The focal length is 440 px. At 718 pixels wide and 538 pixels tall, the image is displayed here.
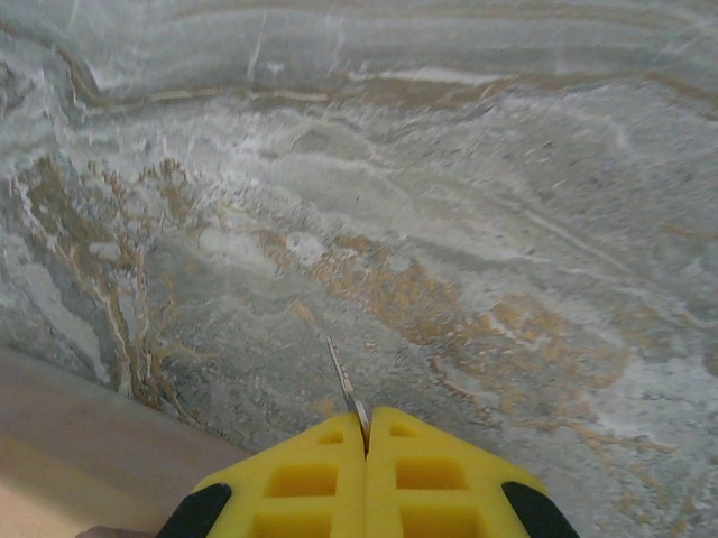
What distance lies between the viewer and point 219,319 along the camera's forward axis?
18.4cm

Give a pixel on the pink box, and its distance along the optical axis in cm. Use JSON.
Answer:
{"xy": [67, 448], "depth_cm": 14.2}

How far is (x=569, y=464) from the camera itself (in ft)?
0.510

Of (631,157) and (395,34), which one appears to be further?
(395,34)

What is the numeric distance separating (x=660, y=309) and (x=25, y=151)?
0.291 metres

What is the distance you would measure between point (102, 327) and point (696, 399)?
0.236 metres

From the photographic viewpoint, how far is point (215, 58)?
0.209m

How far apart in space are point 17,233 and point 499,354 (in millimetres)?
225

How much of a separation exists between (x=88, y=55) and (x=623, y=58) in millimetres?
251

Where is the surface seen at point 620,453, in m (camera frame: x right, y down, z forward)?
(0.092, 0.065, 0.154)

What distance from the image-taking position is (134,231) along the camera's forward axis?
0.198 meters

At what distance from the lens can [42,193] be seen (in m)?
0.208

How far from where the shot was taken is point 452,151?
0.601ft

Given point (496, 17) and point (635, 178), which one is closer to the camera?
point (635, 178)

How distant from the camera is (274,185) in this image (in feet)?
0.629

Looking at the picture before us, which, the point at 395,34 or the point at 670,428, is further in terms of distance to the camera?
the point at 395,34

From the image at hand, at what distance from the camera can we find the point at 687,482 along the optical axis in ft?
0.490

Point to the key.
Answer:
[346, 387]

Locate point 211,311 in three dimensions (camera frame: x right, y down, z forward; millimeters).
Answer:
(-63, 18, 185)
